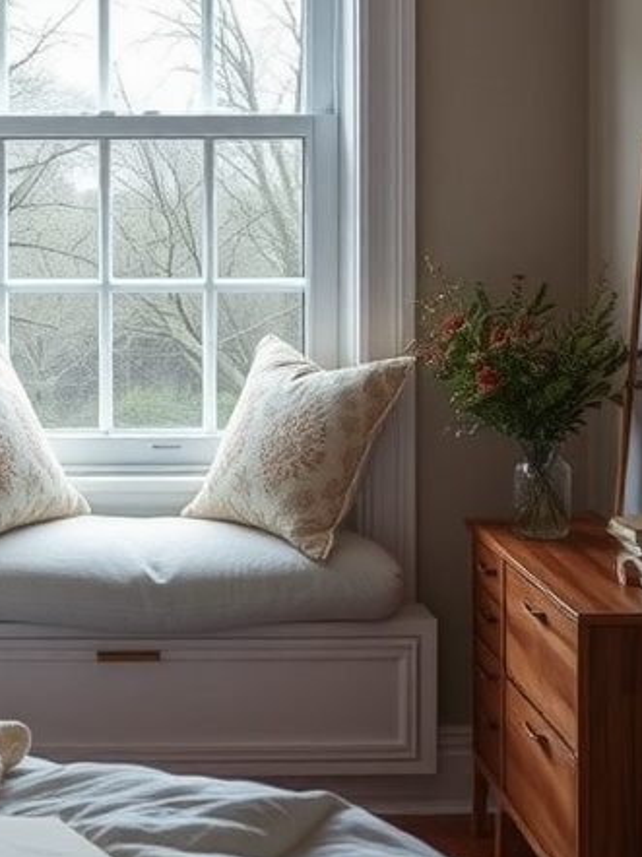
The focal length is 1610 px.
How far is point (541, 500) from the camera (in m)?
3.279
